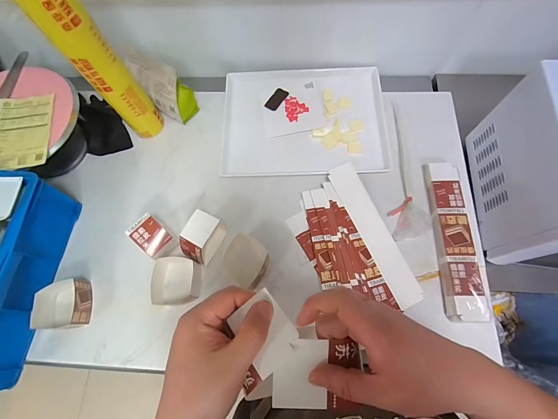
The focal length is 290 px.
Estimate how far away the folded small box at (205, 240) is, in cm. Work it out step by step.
Endpoints: (214, 216), (188, 257)
True span ≈ 11.0 cm
Span in the image = sqrt((214 - 188)^2 + (257 - 216)^2) = 49 px
Distance = focal length * true span / span in the image = 290 * 11.0 / 49 = 65.1 cm
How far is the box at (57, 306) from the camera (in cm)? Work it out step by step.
Endpoints: (33, 303), (92, 303)
True span ≈ 13.0 cm
Span in the image = 92 - 33 = 59 px
Distance = focal length * true span / span in the image = 290 * 13.0 / 59 = 63.9 cm
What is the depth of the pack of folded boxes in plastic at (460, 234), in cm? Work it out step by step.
Endpoints: (445, 162), (470, 322)
True span ≈ 35.6 cm
Span in the image = sqrt((470 - 445)^2 + (322 - 162)^2) = 162 px
Distance = focal length * true span / span in the image = 290 * 35.6 / 162 = 63.7 cm
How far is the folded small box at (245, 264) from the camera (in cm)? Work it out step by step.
Endpoints: (244, 234), (244, 288)
True span ≈ 12.0 cm
Span in the image = 288 - 234 = 54 px
Distance = focal length * true span / span in the image = 290 * 12.0 / 54 = 64.4 cm
